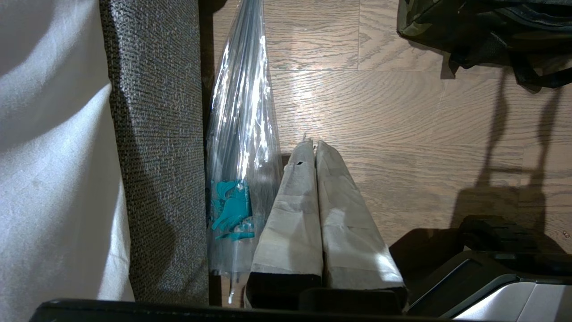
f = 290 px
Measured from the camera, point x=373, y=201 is fifty-five centimetres away.
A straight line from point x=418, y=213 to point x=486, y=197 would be thirteen centimetres long.
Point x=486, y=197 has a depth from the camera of fifty-four centimetres.
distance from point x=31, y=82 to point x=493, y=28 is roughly fifty centimetres
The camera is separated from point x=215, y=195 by forty-seven centimetres.
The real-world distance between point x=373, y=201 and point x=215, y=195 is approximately twenty-nine centimetres.
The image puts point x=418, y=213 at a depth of fifty-five centimetres.
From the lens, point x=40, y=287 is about fourteen centimetres away.
